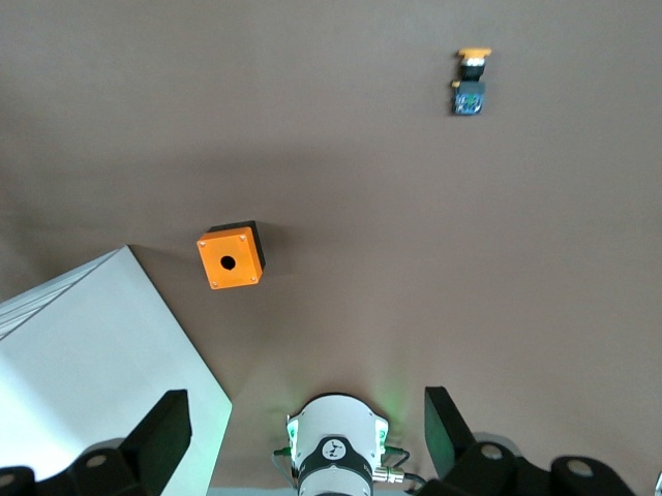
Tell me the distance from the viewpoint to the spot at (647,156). 0.551 m
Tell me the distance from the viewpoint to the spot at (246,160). 0.574 m
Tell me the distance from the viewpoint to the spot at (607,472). 0.094 m
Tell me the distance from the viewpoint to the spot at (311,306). 0.663 m
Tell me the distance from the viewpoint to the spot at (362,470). 0.610 m
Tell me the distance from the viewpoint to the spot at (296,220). 0.606 m
